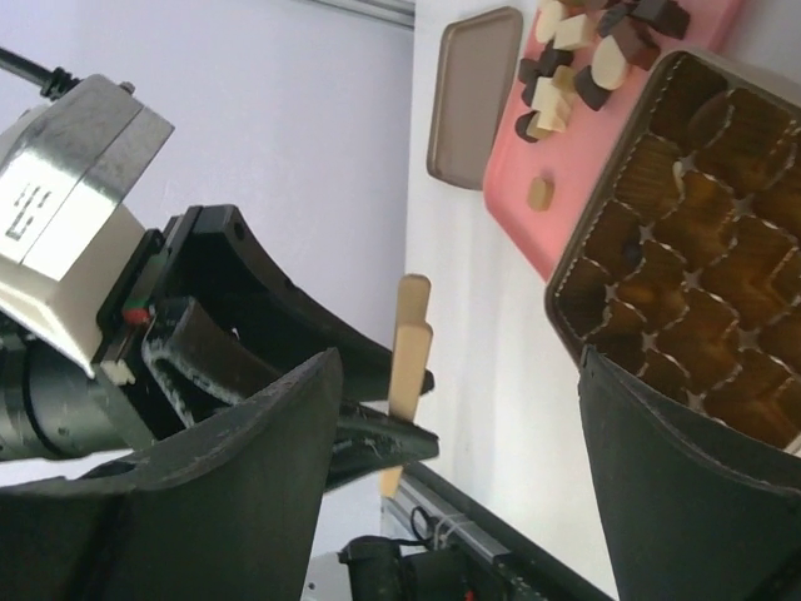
* **jaw tip to the dark brown chocolate near [595, 94] distance:** 312 millimeters
* **fingertips to the pink tray near [565, 157]:** 345 millimeters
